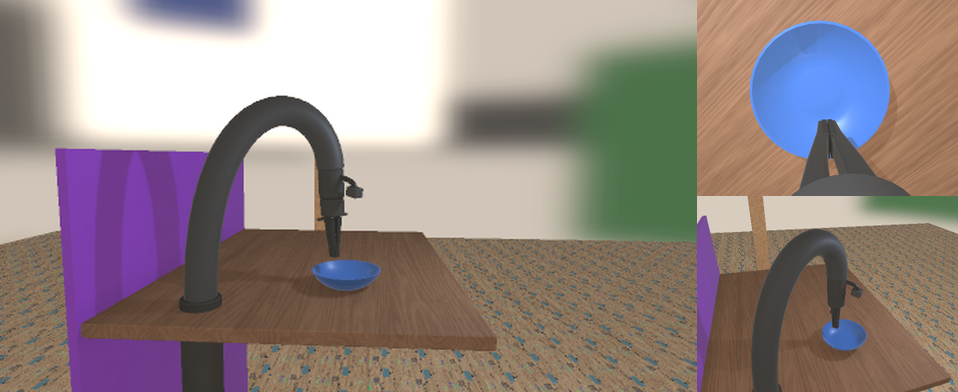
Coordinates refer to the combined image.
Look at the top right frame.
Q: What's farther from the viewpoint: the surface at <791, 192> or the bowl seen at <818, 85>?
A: the surface at <791, 192>
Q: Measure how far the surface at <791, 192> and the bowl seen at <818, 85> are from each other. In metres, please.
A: approximately 0.197 metres
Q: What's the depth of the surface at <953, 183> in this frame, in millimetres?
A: approximately 269 millimetres
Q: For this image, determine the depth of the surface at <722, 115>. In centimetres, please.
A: approximately 23.4 centimetres
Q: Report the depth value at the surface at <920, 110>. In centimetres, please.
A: approximately 24.4 centimetres
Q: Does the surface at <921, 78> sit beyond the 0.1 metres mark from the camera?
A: yes
